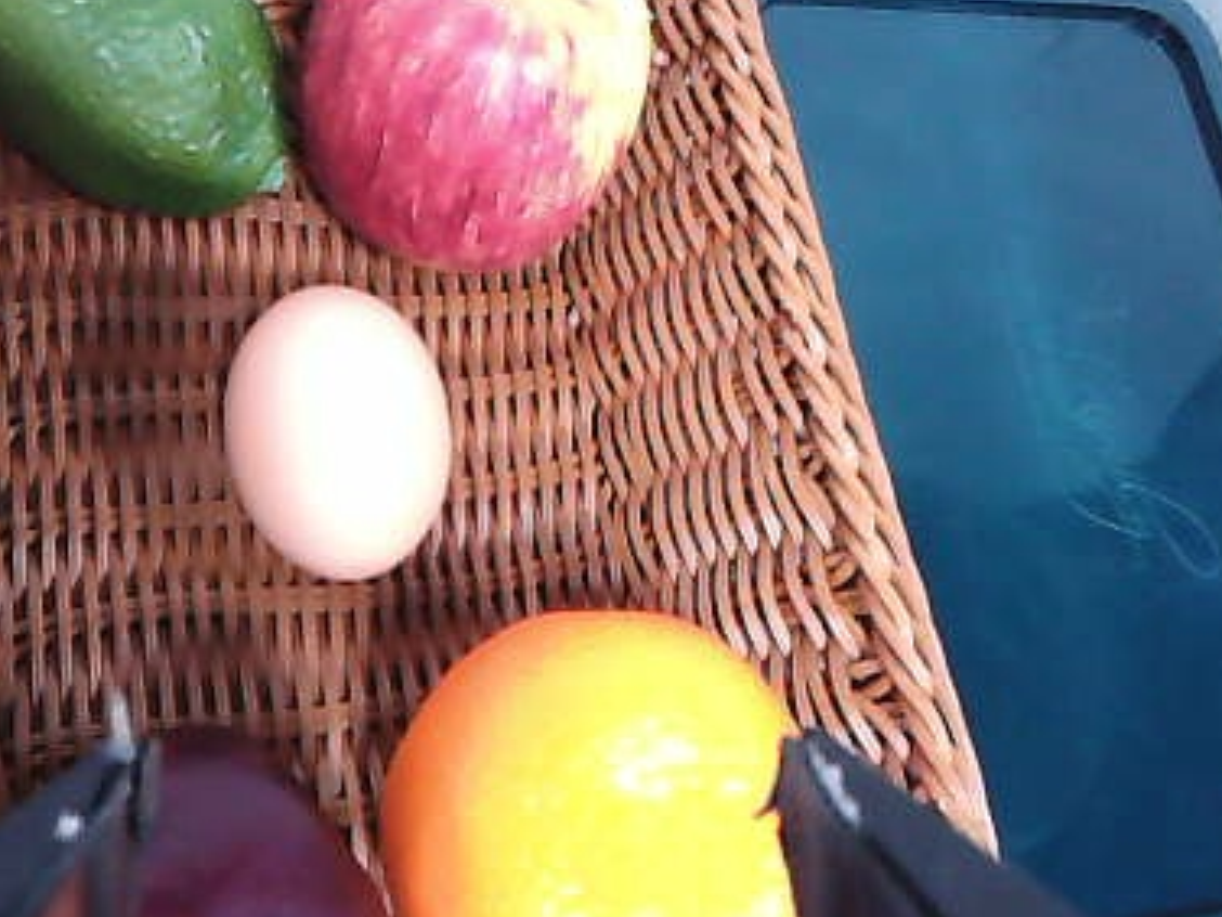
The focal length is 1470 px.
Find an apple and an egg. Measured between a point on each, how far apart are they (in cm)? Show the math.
Apple: pixel (472, 73), depth ≈ 27.6 cm
Egg: pixel (336, 430), depth ≈ 27.3 cm
Gap across the image ≈ 7.1 cm
Depth gap = 27.6 − 27.3 = 0.3 cm
Total distance = √(gap across the image² + depth gap²) = √(7.1² + 0.3²) = 7.1 cm
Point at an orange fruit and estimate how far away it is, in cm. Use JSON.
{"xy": [593, 840], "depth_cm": 23.7}
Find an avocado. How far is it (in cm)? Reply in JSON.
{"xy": [99, 34], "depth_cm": 27.7}
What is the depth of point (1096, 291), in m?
0.402
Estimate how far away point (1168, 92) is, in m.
0.437
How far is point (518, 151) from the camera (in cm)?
28.4
